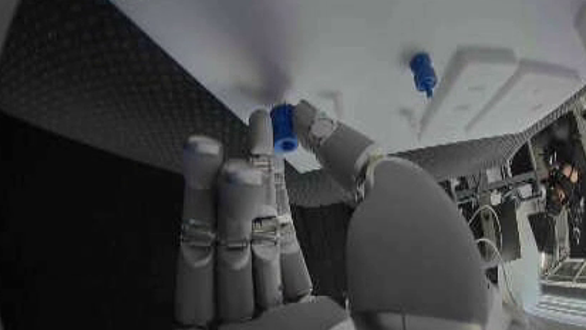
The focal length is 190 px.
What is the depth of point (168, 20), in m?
0.06
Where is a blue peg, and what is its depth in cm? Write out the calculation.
Position in the image: (423, 70)
Edges: (417, 53), (431, 97)
Size in the image = sqrt((431 - 417)**2 + (97 - 53)**2) = 46 px
True size ~ 2.3 cm
Distance = focal length * true size / size in the image = 190 * 2.3 / 46 = 9.5 cm
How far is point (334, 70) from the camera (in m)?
0.11
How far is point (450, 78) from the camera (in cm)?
10.7
